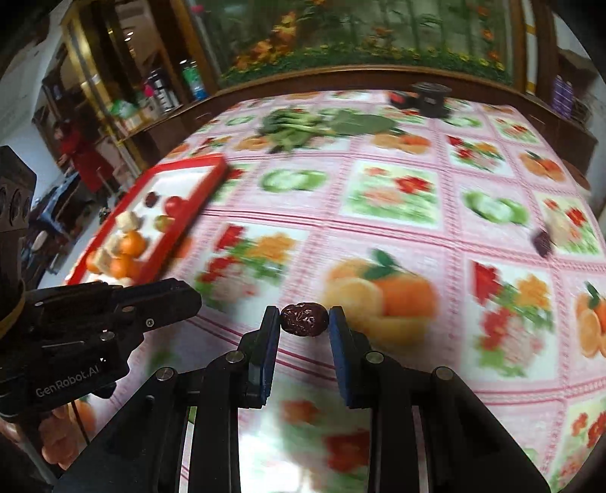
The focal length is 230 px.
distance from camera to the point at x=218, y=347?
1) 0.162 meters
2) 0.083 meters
1
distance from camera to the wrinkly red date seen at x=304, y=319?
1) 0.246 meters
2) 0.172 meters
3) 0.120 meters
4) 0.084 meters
3
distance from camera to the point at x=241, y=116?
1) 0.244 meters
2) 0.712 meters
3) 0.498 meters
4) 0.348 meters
3
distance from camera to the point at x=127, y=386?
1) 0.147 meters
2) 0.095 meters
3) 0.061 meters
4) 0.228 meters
1
